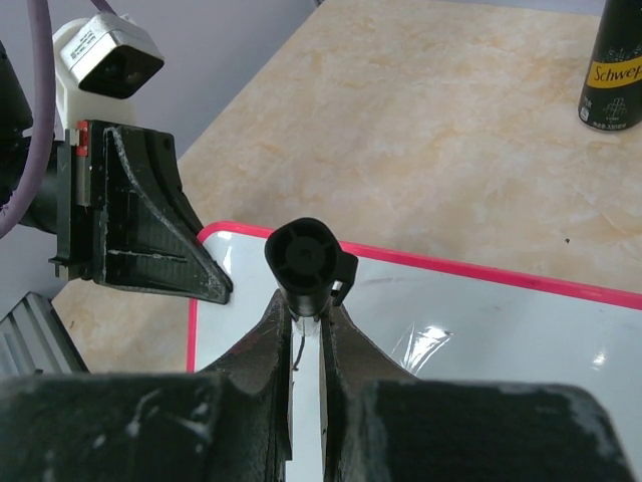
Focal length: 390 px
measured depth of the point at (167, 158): 273 millimetres
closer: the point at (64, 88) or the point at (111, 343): The point at (64, 88)
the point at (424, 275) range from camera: 195 millimetres
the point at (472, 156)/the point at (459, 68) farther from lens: The point at (459, 68)
